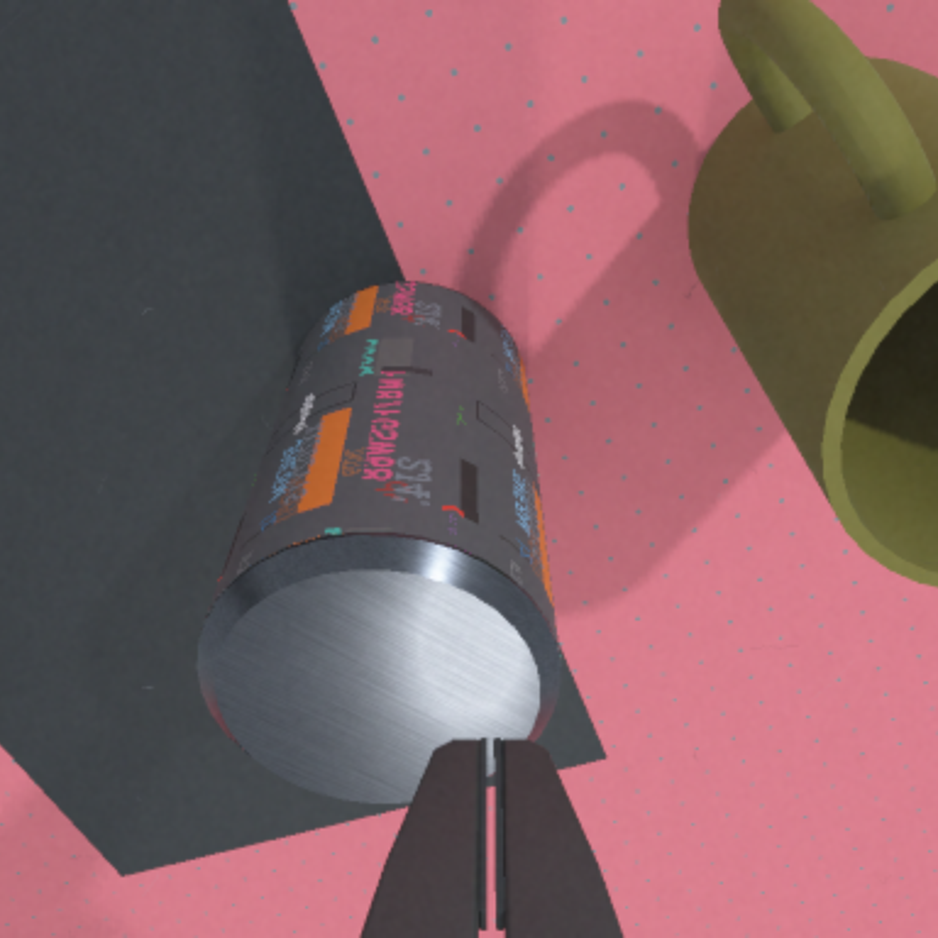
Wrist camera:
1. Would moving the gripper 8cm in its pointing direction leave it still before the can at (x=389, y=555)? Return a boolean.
False
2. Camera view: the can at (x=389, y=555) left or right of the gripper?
Left
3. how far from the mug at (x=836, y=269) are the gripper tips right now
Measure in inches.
3.8in
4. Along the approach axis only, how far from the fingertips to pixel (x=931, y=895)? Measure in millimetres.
153mm
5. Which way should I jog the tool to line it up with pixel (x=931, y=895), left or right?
Right
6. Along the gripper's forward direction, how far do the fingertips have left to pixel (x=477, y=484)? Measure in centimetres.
5.6cm
